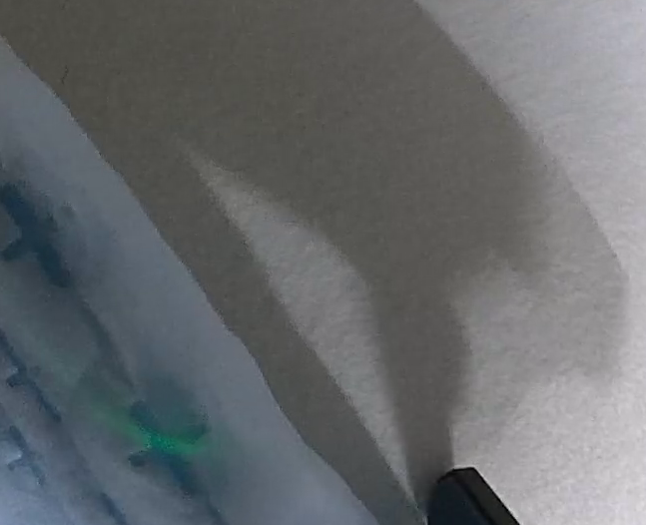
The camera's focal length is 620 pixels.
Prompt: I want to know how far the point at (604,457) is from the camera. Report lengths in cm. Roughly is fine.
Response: Roughly 14cm

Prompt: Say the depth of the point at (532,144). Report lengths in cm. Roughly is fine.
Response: Roughly 13cm

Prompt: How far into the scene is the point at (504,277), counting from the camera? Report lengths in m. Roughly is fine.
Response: Roughly 0.13m

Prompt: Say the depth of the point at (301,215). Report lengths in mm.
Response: Roughly 123mm

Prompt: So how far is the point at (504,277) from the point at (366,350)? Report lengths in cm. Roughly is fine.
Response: Roughly 4cm

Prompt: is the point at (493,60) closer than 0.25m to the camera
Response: Yes

